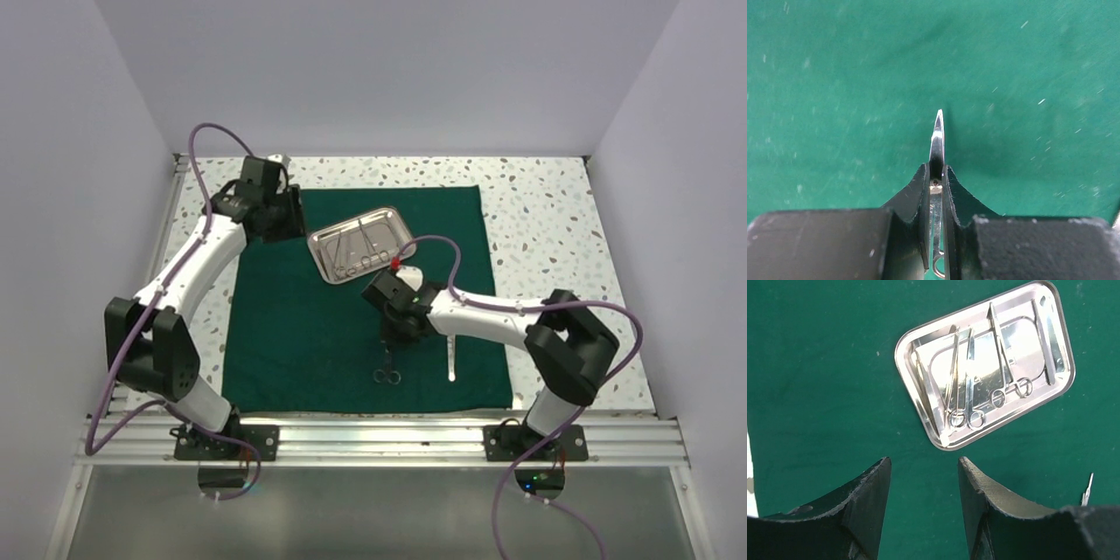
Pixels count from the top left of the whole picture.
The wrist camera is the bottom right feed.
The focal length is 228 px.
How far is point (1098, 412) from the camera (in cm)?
37.8
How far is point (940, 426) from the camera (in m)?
0.30
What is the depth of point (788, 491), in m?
0.27
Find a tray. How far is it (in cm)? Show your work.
Location: (922, 411)
Edge pixels: (966, 306), (1017, 417)
Size in the image = sqrt((1017 - 966)^2 + (417 - 306)^2) = 122 px
Physical size: about 16.9 cm
Depth = focal length * physical size / size in the image = 228 * 16.9 / 122 = 31.6 cm
